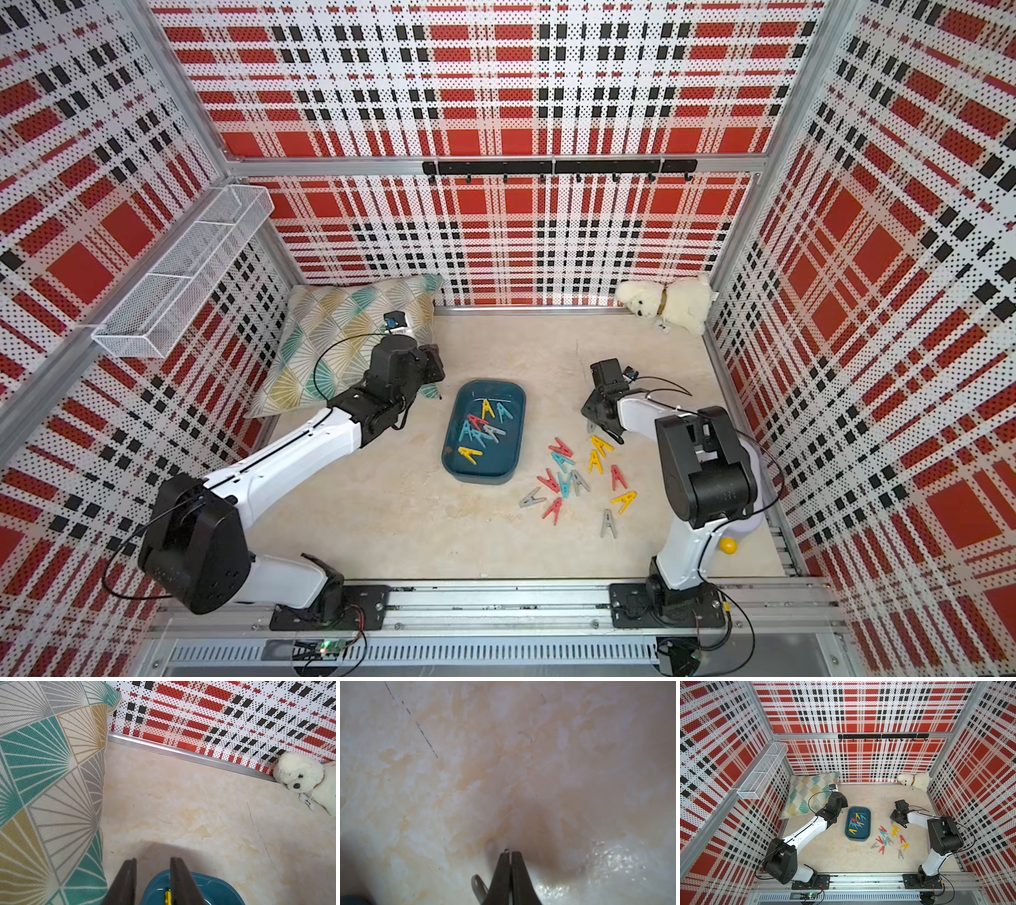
(1) In the gripper frame, where vertically is the storage box near (220, 894) compared with the gripper's line of pointing?
Options: down 20.2 cm | up 20.2 cm
Solution: down 20.2 cm
(2) gripper pushed 4 cm where it points... still short of the storage box near (220, 894)?
Options: No | Yes
Solution: Yes
(3) how far is the storage box near (220, 894) off the gripper centerline, left or right?
Options: right 11.2 cm | left 11.2 cm
Solution: right 11.2 cm
